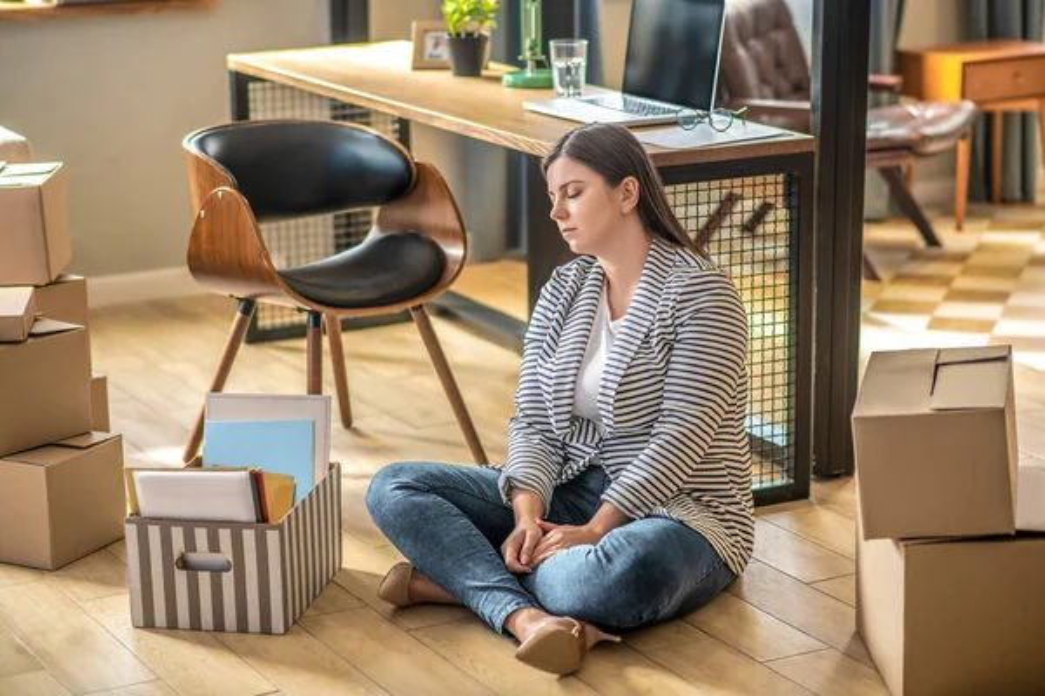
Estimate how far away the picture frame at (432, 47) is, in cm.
599.8
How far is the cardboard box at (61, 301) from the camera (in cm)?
485.0
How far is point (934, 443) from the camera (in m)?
3.37
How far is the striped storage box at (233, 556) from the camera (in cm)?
389.3
